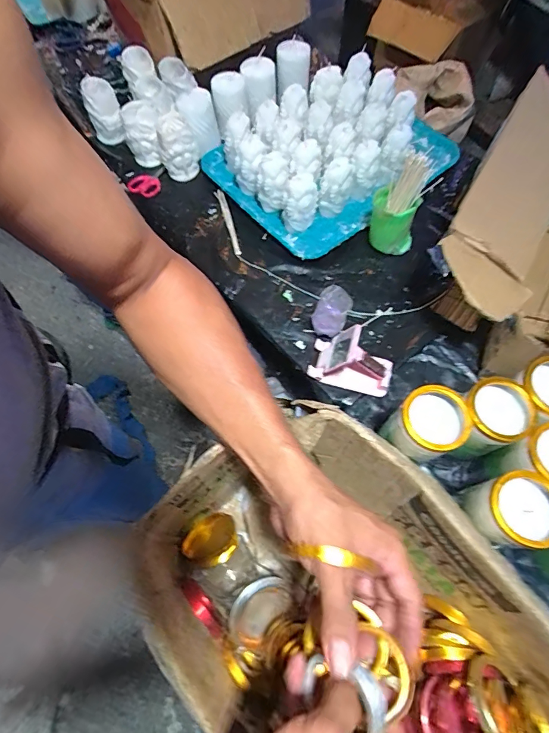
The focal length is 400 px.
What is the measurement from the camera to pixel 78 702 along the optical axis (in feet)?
3.38

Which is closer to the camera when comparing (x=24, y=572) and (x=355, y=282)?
(x=355, y=282)

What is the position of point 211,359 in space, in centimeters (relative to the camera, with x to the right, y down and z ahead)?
(-5.4, -0.6, 34.6)

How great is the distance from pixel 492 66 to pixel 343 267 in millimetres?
1893

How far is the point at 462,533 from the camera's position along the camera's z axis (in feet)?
1.19

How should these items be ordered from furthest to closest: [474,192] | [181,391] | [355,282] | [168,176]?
[474,192] > [168,176] > [355,282] > [181,391]

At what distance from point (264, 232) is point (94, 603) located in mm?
1087

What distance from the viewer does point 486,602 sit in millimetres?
391

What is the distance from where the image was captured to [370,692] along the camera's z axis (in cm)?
25.9

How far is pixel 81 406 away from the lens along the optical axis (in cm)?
50.1

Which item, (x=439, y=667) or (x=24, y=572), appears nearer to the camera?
(x=439, y=667)

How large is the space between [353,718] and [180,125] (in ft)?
2.82

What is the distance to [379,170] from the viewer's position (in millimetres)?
772

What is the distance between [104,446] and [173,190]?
54.2 cm

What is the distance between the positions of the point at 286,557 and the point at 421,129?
0.84 meters

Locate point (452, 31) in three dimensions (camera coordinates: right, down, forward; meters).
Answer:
(0.756, -1.418, 1.711)

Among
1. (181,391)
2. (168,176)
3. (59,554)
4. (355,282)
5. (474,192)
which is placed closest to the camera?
(181,391)

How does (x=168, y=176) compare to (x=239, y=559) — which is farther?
(x=168, y=176)

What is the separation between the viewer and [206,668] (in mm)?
358

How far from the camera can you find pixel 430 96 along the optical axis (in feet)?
5.24

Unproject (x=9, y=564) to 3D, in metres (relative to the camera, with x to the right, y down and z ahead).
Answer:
(-0.715, 0.534, 1.090)

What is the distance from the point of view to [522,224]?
107.1 centimetres

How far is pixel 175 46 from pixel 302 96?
0.862 feet
